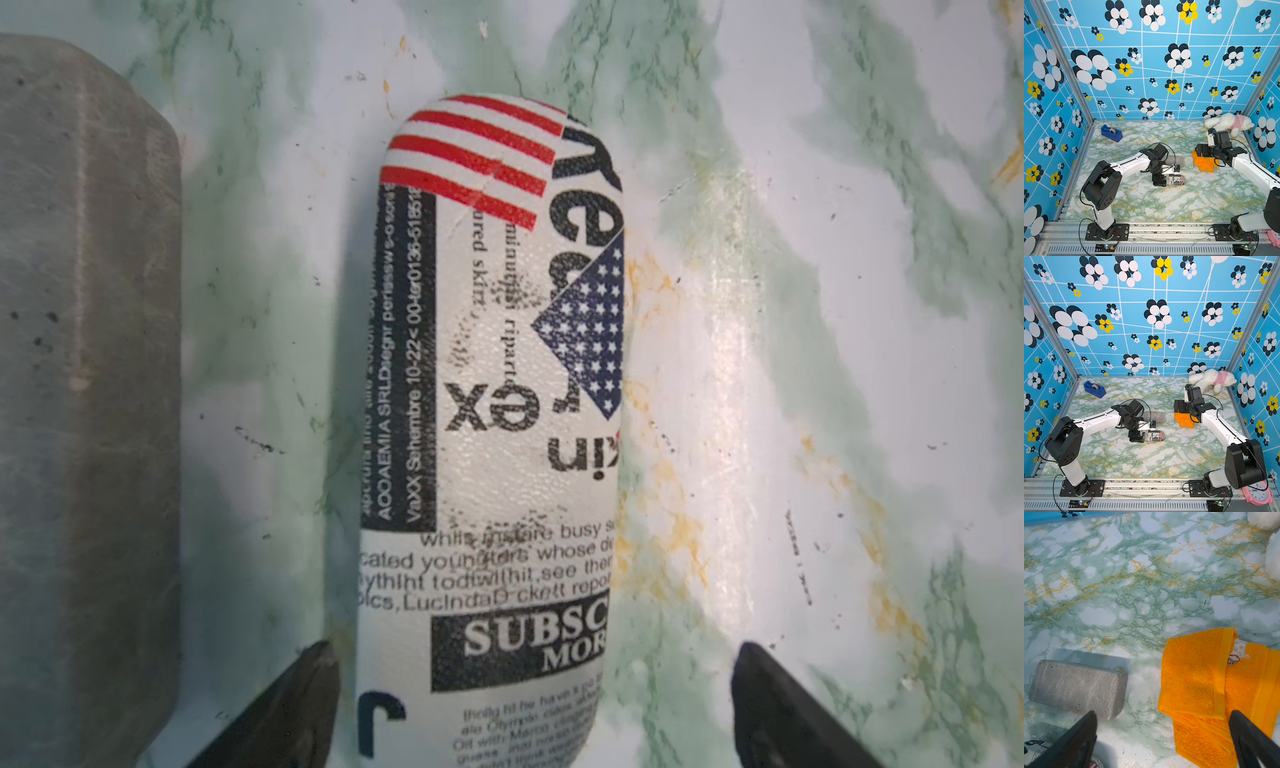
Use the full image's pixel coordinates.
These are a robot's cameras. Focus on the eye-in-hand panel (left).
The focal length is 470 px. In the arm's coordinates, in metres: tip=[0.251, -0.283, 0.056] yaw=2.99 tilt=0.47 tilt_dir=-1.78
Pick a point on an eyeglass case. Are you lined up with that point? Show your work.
Eyeglass case: at (486, 455)
Spot straight below the gripper: (526, 643)
Gap right in the picture: about -0.008 m
Gap up in the picture: about 0.039 m
Picture right, in the arm's axes = (cos(yaw), sin(yaw)) = (cos(2.99), sin(2.99)) = (-0.989, 0.151)
Picture up, in the arm's axes = (-sin(yaw), cos(yaw)) = (-0.151, -0.989)
Move = gap right * picture right + gap up * picture up = -0.008 * (-0.989, 0.151) + 0.039 * (-0.151, -0.989) = (0.002, -0.040) m
Goal = tip + move = (0.251, -0.283) + (0.002, -0.040) = (0.253, -0.323) m
Length of the move = sqrt(0.002^2 + (-0.040)^2) = 0.040 m
Lined up (within 0.02 m)? 0.040 >= 0.02, so no
